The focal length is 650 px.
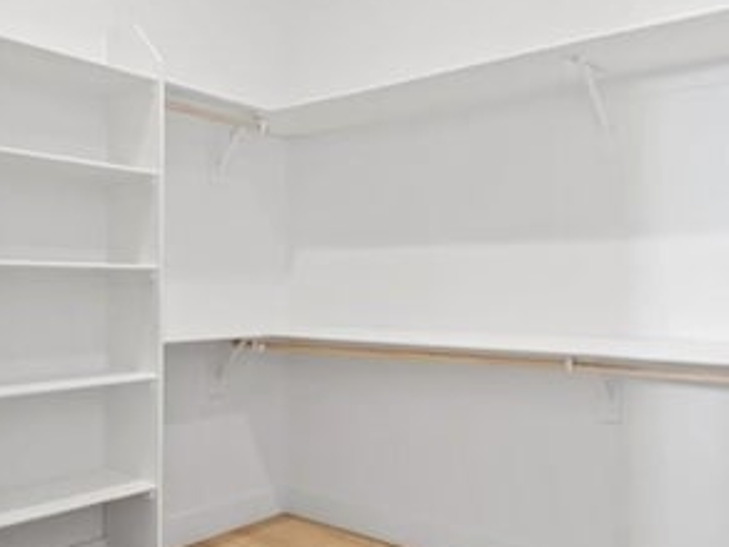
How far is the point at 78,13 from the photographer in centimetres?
248

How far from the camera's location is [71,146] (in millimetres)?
2443

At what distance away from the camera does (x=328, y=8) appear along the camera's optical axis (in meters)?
2.90

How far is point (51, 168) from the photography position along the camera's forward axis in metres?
2.26

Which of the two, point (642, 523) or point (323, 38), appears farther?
point (323, 38)

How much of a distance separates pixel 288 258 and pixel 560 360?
1497 mm

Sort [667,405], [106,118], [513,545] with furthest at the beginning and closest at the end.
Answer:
[106,118] > [513,545] > [667,405]

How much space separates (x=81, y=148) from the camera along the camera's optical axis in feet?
8.07

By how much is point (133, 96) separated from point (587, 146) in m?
1.50

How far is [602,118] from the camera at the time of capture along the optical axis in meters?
1.89

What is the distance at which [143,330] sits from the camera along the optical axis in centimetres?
234

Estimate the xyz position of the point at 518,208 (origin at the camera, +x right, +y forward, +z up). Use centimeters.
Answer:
(53, 218, 22)

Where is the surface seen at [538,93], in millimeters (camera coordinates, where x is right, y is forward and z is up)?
(583, 2106, 594)

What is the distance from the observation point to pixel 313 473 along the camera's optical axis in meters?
2.80

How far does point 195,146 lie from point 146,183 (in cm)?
44

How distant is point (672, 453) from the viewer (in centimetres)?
173

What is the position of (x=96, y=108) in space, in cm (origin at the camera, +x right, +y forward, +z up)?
(-86, 249, 55)

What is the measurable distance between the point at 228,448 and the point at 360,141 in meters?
1.33

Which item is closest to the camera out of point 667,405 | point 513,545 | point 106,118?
point 667,405

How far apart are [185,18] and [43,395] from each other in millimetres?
1453

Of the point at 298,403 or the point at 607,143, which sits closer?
the point at 607,143

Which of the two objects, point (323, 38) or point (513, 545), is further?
point (323, 38)

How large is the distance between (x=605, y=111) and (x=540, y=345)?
30.0 inches
